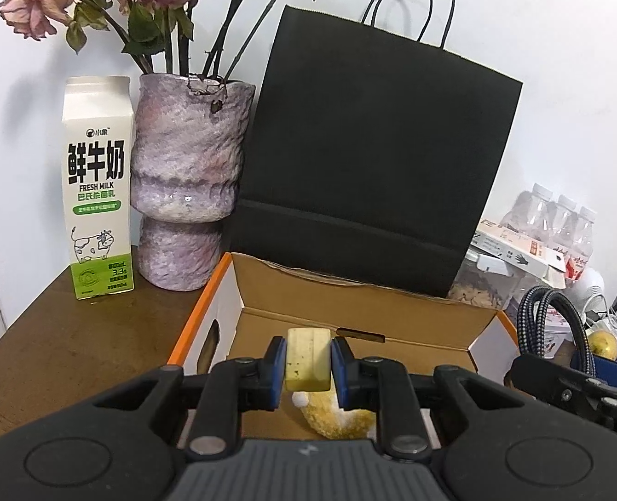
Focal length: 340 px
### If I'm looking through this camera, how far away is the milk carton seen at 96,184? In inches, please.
11.1 in.

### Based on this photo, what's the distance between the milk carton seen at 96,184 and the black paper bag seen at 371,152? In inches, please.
10.6 in.

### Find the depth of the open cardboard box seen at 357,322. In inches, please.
14.9 in.

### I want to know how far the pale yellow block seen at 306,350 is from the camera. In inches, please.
5.6 in.

